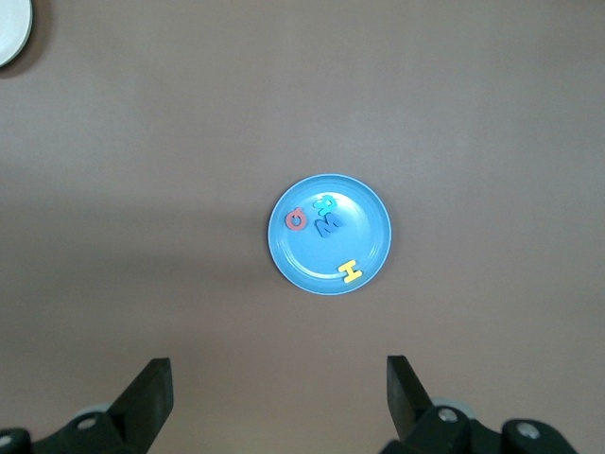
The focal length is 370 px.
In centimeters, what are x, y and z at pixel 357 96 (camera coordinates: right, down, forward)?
(8.4, -20.9, 57.9)

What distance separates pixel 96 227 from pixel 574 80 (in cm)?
80.8

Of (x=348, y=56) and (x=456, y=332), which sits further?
(x=456, y=332)

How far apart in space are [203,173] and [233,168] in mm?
50

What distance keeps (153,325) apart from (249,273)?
0.193 metres

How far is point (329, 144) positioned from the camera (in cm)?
58.9

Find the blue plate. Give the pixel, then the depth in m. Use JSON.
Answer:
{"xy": [313, 256], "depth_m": 0.607}

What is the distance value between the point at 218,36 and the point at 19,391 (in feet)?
2.321

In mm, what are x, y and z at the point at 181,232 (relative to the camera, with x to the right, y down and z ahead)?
(-207, 6, 611)

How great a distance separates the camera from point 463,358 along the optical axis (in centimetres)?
63.3

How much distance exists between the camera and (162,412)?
0.139 m

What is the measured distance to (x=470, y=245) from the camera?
0.607m

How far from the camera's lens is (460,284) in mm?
615

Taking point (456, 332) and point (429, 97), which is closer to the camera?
point (429, 97)

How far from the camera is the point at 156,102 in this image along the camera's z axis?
1.915 ft

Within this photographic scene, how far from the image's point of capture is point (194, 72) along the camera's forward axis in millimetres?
577

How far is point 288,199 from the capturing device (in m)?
0.586
